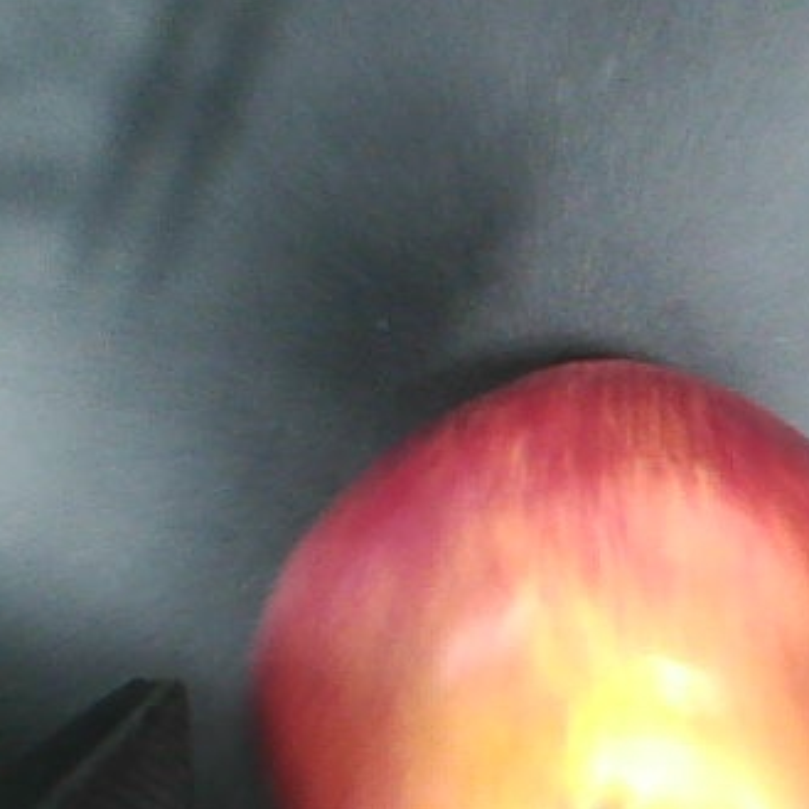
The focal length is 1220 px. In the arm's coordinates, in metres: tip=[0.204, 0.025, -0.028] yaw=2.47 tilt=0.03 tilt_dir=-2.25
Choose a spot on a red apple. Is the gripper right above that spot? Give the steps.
Red apple: pixel (596, 679)
Going straight down, the gripper lands at: (588, 767)
Offset right in the image ≈ 0.001 m
Offset up in the image ≈ 0.010 m
Image right, in the arm's axes = (cos(yaw), sin(yaw)) = (cos(2.47), sin(2.47)) = (-0.783, 0.622)
Image up, in the arm's axes = (-sin(yaw), cos(yaw)) = (-0.622, -0.783)
Move = offset right × image right + offset up × image up = 0.001 × (-0.783, 0.622) + 0.010 × (-0.622, -0.783) = (-0.007, -0.007) m
Target = tip + move = (0.204, 0.025) + (-0.007, -0.007) = (0.197, 0.018) m
Length of the move = √((-0.007)² + (-0.007)²) = 0.010 m
Lined up (within 0.02 m)? 0.010 < 0.02, so yes
